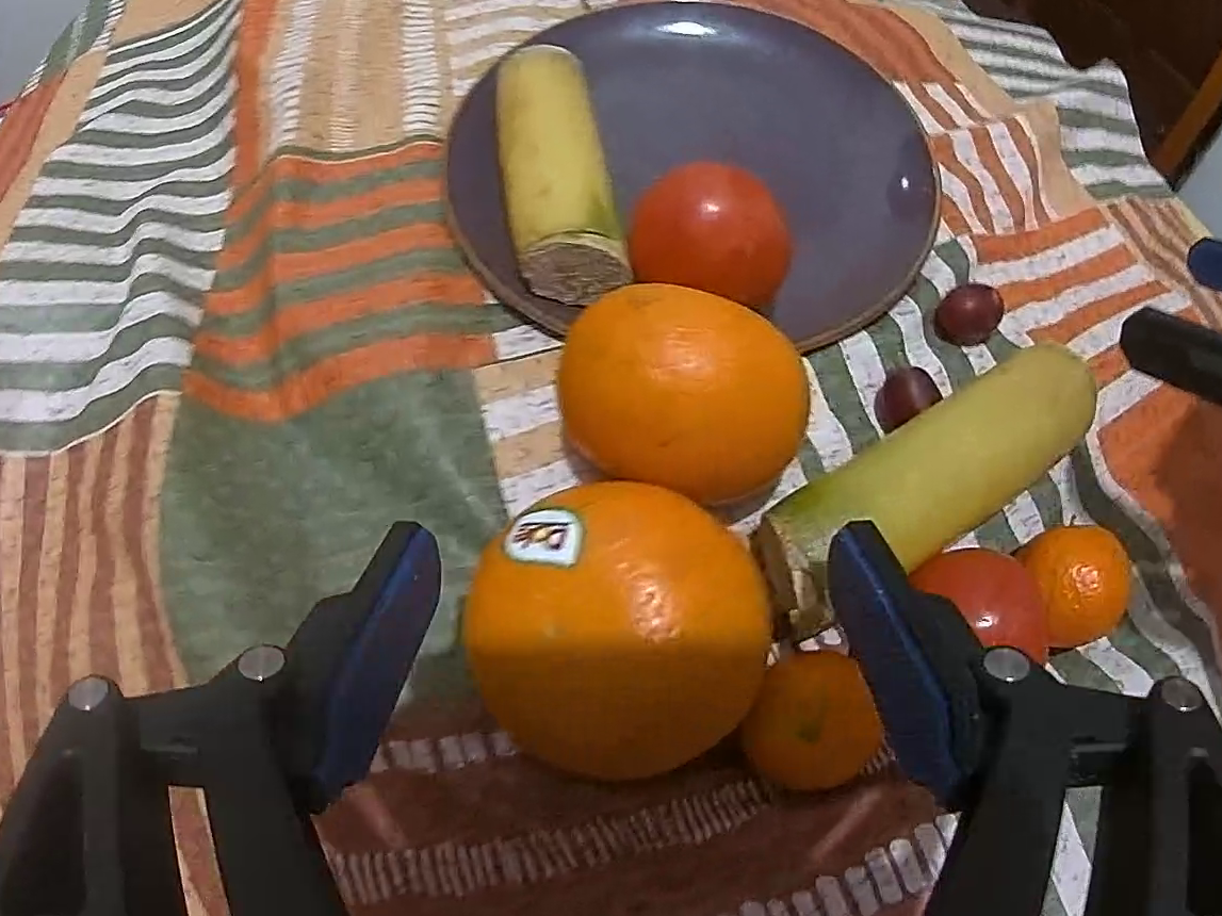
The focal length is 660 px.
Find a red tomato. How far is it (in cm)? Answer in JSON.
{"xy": [713, 231], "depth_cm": 18.0}
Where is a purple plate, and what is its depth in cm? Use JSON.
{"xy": [775, 101], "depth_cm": 26.4}
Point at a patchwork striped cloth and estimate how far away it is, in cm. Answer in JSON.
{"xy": [210, 314], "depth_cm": 20.7}
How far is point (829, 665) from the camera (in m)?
0.132
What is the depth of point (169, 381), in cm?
17.3
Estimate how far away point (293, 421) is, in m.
0.188
